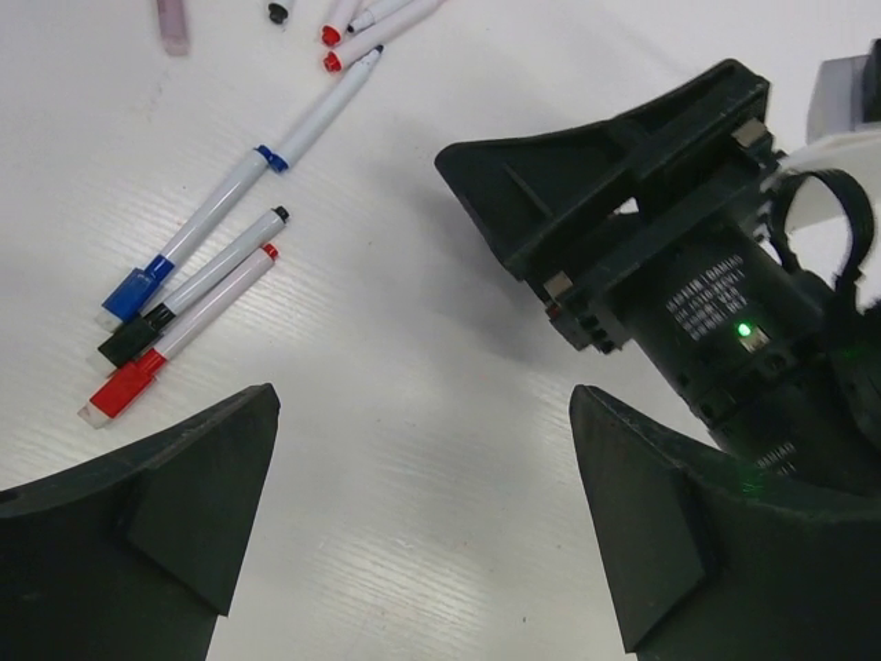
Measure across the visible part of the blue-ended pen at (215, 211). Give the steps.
True size ≈ 18.8 cm
Endpoints: (98, 322), (379, 57)
Size in the image = sqrt((379 - 98)^2 + (322 - 57)^2) = 386 px
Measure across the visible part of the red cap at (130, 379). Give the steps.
True size ≈ 3.3 cm
Endpoints: (101, 410), (157, 353)
Size in the image = sqrt((157 - 101)^2 + (410 - 353)^2) = 80 px
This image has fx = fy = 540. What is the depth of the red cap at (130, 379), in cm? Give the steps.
Distance from the camera = focal length * true size / size in the image = 540 * 3.3 / 80 = 22.3 cm
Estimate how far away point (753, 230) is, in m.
0.20
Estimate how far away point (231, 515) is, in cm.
11.9
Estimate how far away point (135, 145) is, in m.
0.25
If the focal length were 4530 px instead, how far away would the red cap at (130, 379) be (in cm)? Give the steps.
Distance from the camera = focal length * true size / size in the image = 4530 * 3.3 / 80 = 186.9 cm
